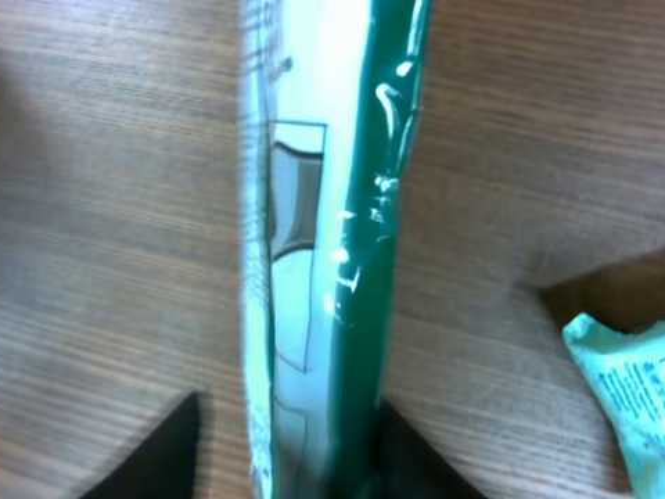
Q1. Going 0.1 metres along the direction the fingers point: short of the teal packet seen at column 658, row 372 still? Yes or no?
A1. no

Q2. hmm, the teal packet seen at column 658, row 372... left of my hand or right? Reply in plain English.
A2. In this image, the teal packet seen at column 658, row 372 sits on the gripper's right.

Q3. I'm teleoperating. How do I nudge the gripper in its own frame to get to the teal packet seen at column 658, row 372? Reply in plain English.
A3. Using the gripper's own axes, the move from the fingertips to the teal packet seen at column 658, row 372 is 0.126 metres right, 0.030 metres down and 0.049 metres forward.

